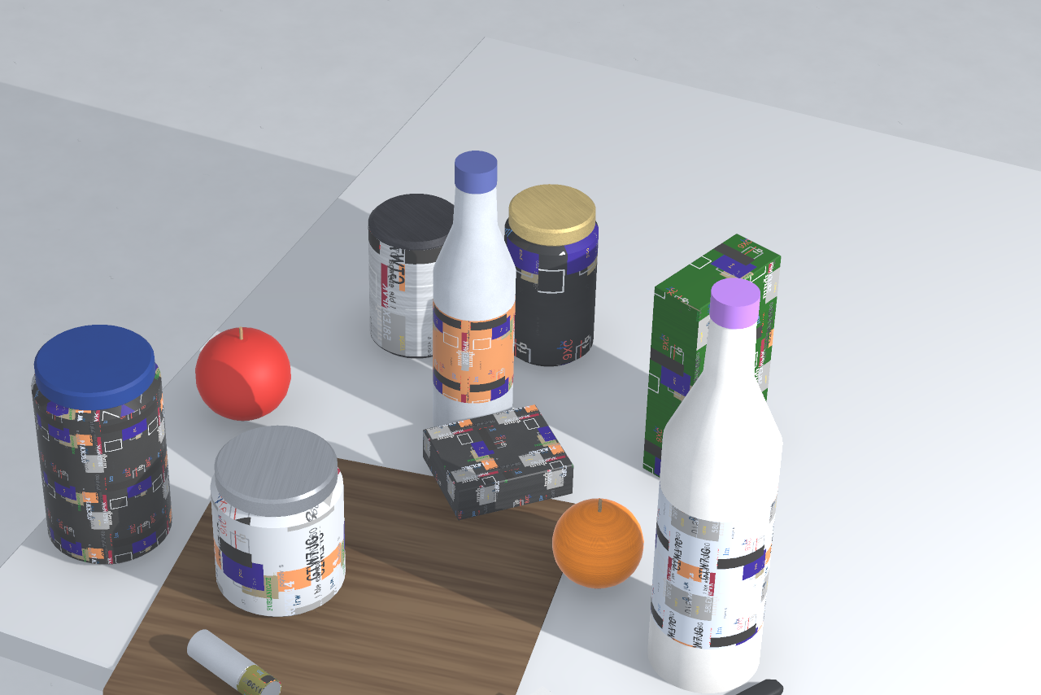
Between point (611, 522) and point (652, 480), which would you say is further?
point (652, 480)

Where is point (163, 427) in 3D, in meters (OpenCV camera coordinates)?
(-0.246, 0.055, 1.769)

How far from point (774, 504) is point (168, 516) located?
17.53 inches

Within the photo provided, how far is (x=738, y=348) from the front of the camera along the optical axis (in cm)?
156.6

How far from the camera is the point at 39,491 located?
2.866 meters

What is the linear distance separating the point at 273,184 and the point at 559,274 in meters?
1.493

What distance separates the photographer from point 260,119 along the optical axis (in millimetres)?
3503

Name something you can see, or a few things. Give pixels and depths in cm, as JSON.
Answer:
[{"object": "box", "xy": [497, 461], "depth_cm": 185.1}]

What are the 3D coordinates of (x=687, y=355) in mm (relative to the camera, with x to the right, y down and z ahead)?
(117, 5, 1804)

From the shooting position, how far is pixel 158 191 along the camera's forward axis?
11.006ft

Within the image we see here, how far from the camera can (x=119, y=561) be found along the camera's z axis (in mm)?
1790

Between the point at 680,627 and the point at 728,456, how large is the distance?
147 mm

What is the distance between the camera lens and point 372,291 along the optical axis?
77.91 inches

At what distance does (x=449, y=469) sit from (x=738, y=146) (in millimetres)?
547

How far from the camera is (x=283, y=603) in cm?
174.1

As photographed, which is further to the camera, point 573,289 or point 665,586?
point 573,289

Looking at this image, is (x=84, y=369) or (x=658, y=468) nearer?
(x=84, y=369)

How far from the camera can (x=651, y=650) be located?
1724 mm
